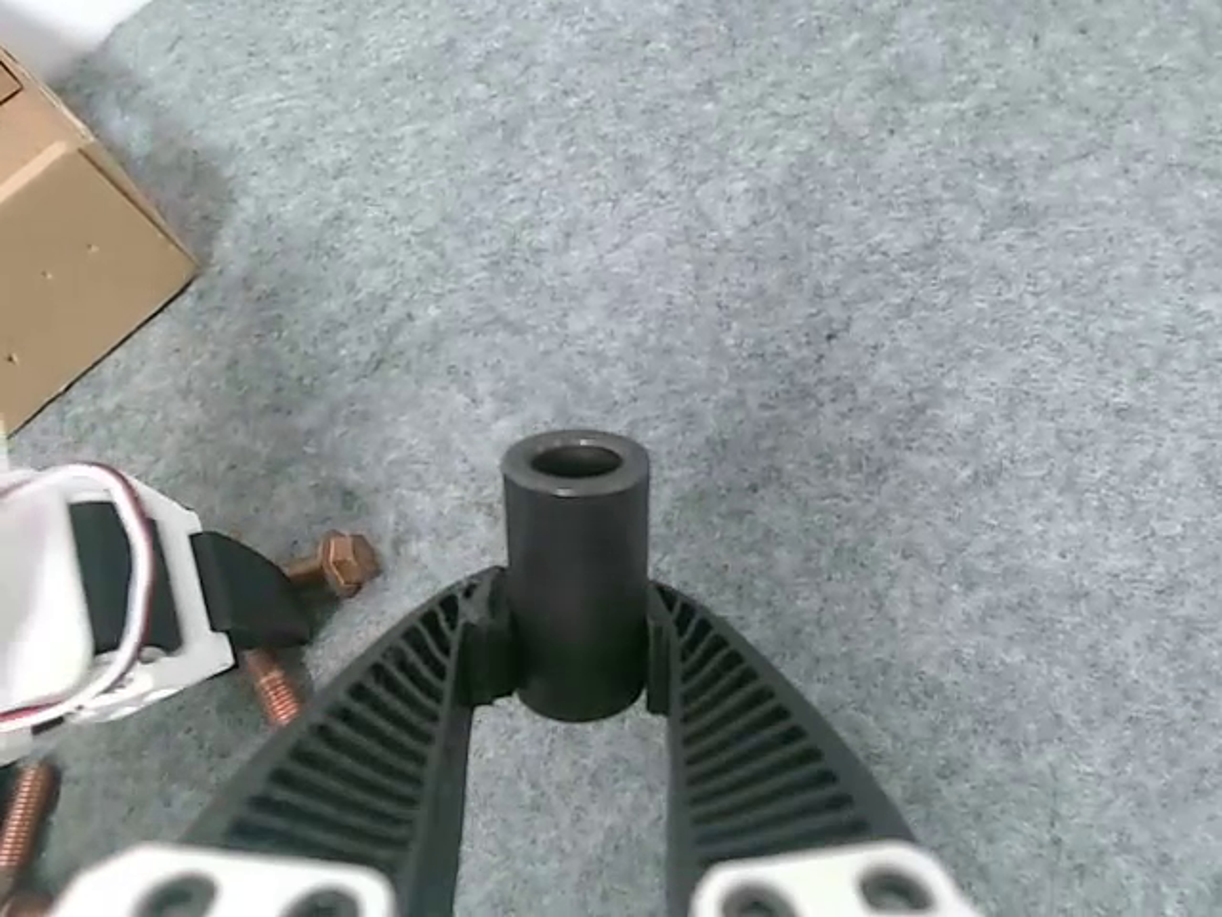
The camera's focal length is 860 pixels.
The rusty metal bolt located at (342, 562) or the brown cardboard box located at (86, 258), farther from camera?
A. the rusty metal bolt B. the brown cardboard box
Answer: B
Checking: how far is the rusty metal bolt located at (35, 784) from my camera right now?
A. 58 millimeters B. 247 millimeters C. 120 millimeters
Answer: B
